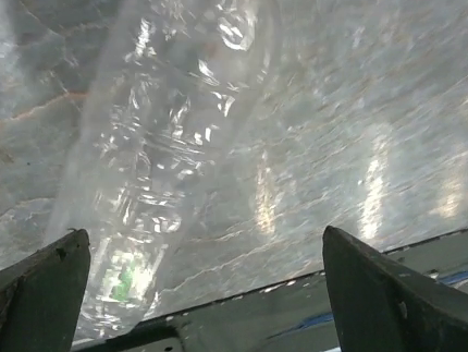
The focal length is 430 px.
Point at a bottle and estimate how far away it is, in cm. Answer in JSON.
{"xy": [188, 56], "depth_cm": 19.5}
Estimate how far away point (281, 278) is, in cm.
31.6
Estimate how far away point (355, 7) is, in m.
0.200
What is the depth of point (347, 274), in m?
0.125
